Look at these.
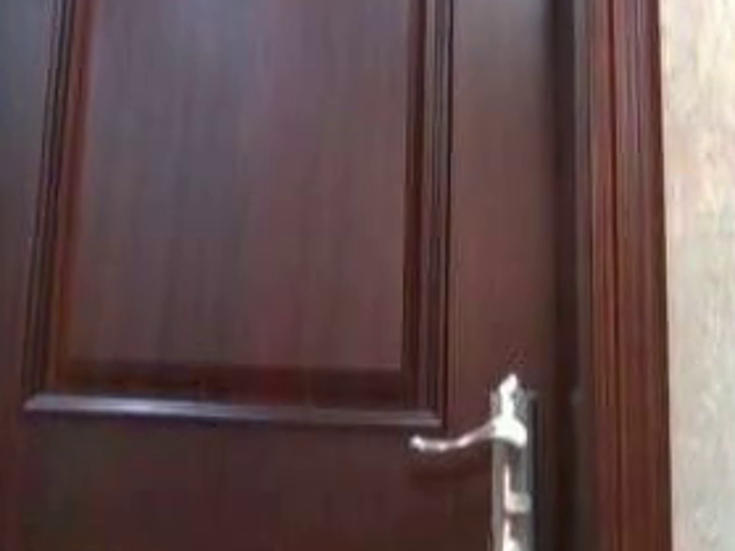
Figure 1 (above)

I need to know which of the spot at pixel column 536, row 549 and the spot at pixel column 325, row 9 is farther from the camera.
spot at pixel column 325, row 9
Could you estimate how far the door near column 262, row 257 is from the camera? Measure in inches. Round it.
37
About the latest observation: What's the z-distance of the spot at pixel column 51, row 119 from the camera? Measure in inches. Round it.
38
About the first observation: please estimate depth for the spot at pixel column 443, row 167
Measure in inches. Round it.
37
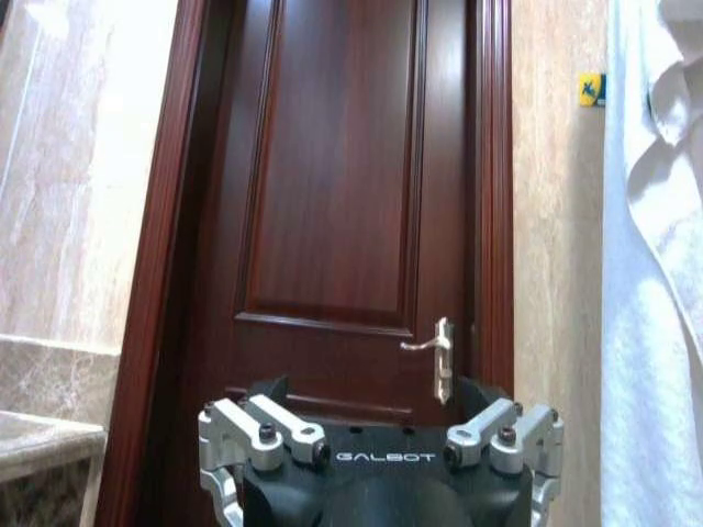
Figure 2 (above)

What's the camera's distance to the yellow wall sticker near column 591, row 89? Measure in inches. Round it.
33
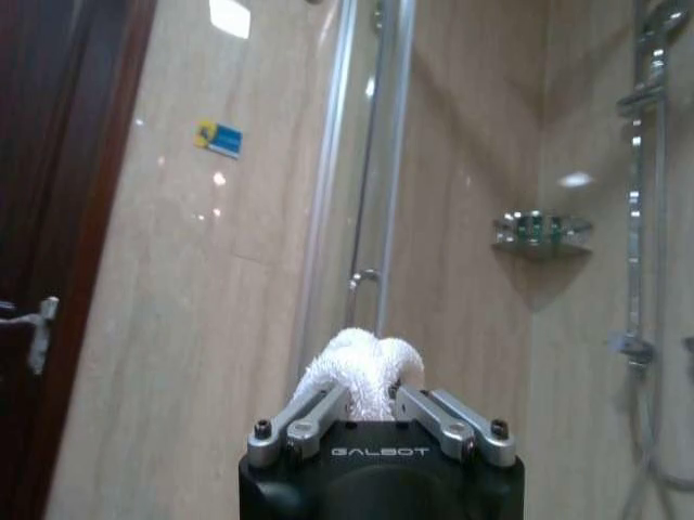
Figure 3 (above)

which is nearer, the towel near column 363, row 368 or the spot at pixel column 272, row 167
towel near column 363, row 368
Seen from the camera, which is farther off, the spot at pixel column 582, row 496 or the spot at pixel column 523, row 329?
spot at pixel column 523, row 329
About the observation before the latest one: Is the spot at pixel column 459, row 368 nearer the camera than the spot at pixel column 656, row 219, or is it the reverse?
spot at pixel column 656, row 219
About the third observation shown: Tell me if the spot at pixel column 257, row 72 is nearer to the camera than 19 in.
nope
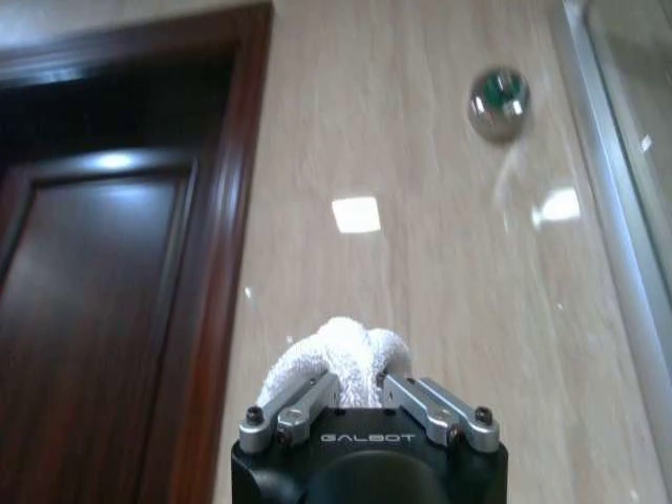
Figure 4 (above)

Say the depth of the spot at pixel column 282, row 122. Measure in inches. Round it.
24
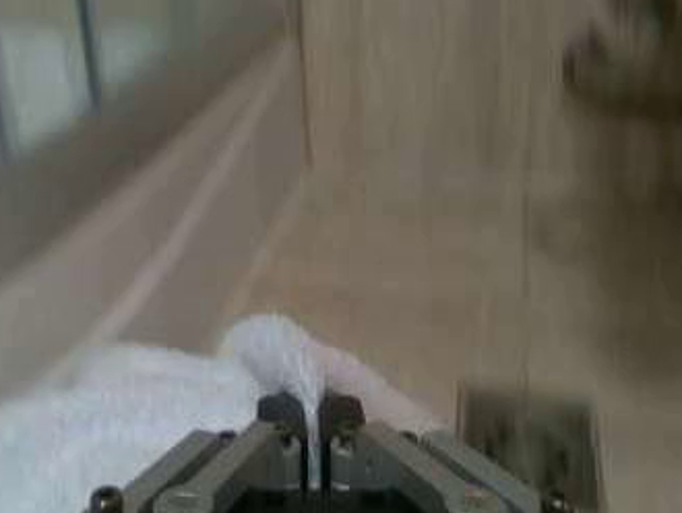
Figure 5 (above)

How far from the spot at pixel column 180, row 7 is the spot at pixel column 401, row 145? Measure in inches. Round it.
14
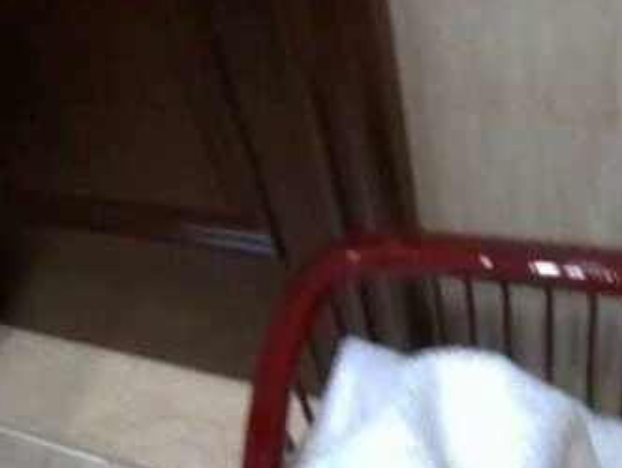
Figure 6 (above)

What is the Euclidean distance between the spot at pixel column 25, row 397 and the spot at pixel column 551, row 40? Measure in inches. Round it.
34
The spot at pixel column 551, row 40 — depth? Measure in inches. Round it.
12
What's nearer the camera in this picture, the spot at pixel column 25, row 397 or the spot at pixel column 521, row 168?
spot at pixel column 521, row 168
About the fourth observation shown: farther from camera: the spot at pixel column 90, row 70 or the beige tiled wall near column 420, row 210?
spot at pixel column 90, row 70
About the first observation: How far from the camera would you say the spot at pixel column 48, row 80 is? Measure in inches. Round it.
39
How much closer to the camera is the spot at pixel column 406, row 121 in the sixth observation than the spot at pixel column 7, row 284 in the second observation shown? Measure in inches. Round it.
19
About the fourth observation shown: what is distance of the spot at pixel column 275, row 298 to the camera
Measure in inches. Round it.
20
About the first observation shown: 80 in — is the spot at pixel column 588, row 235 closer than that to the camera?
yep
